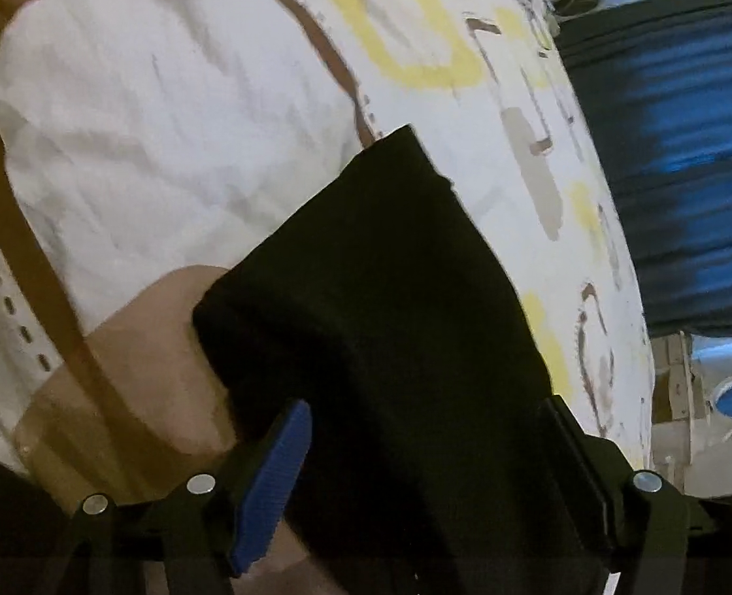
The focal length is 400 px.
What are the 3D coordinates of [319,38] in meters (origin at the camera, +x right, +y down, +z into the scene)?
(-0.033, -0.155, 0.204)

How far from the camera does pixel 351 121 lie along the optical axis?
214 mm

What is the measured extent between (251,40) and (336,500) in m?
0.213

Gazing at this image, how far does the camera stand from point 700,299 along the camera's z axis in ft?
8.241

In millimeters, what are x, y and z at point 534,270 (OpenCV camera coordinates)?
(186, -30, 415)

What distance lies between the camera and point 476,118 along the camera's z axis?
375mm

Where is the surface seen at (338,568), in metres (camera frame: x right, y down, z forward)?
(-0.016, 0.118, 0.146)

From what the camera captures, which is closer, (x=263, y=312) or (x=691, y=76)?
(x=263, y=312)

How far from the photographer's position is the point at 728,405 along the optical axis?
6.884ft

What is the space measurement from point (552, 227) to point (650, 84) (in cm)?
270.0

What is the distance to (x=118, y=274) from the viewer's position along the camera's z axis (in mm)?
113

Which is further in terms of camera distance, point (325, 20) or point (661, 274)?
point (661, 274)

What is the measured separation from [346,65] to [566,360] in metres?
0.416

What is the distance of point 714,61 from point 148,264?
335.4 centimetres

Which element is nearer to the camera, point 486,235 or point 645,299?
point 486,235

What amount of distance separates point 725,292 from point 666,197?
1039 millimetres

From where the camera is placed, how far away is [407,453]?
16.2cm

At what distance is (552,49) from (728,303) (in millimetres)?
2856

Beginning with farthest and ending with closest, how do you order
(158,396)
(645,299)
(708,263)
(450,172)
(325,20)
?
(645,299)
(708,263)
(450,172)
(325,20)
(158,396)

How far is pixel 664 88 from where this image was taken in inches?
77.44

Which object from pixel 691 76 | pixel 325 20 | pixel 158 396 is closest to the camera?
pixel 158 396

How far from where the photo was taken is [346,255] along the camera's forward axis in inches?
6.71

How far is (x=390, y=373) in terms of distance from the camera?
0.560 ft
